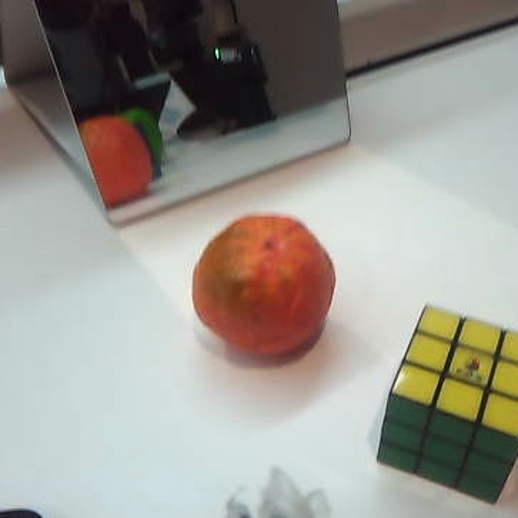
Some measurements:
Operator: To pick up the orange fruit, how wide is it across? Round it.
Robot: 3 in
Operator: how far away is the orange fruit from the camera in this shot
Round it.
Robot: 12 in
